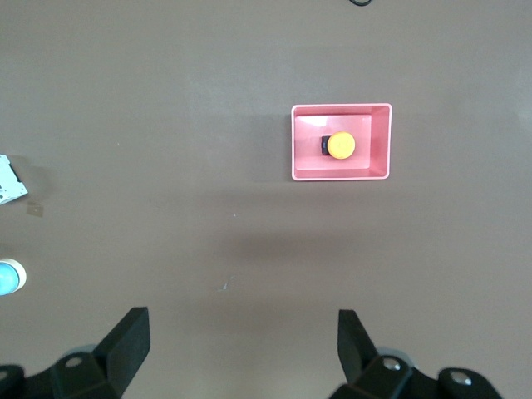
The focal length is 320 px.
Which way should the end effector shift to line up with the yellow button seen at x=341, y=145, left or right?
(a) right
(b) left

a

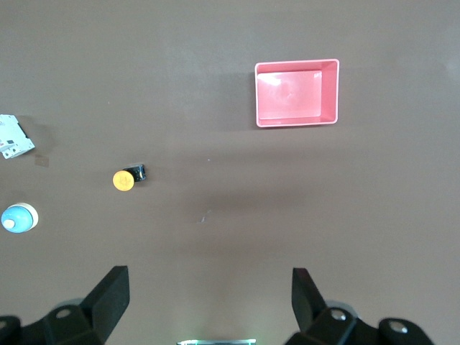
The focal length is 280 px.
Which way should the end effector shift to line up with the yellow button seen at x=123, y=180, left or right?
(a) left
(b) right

a

